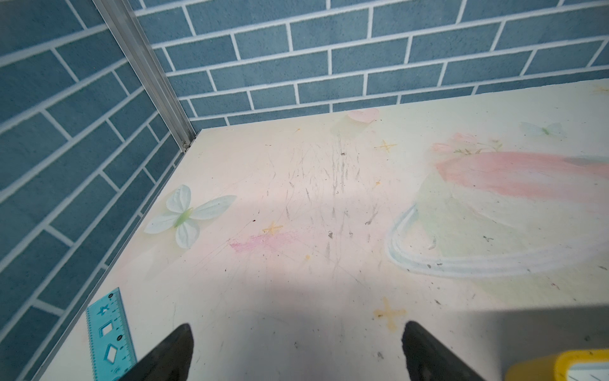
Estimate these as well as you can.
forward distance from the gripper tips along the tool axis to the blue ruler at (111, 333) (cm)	5.9
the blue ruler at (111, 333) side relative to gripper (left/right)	left
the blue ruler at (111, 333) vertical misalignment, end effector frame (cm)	down by 9.7
